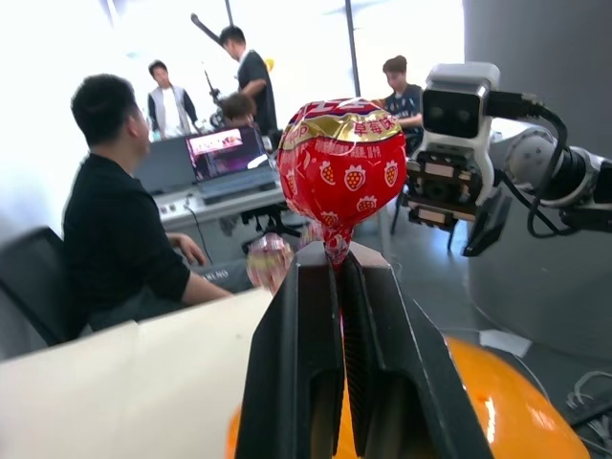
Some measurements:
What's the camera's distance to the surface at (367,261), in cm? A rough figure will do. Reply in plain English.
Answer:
8 cm or so.
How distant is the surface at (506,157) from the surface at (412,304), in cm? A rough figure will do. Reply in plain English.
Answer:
31 cm or so.
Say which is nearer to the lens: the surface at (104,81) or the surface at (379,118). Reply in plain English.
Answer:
The closer one is the surface at (379,118).
